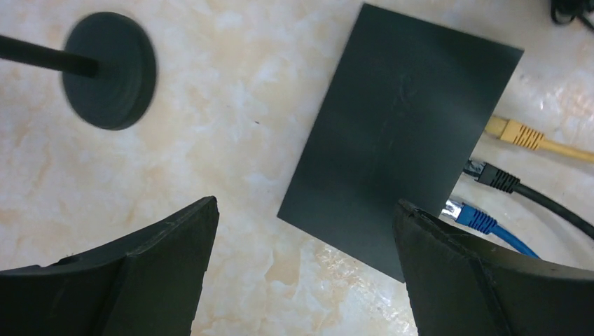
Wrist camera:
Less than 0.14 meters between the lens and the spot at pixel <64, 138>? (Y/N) N
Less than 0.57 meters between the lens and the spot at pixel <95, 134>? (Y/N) Y
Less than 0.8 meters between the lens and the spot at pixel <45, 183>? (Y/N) Y
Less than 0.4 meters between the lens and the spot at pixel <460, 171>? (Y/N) Y
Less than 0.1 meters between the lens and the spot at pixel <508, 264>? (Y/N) Y
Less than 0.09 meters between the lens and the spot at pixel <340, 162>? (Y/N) N
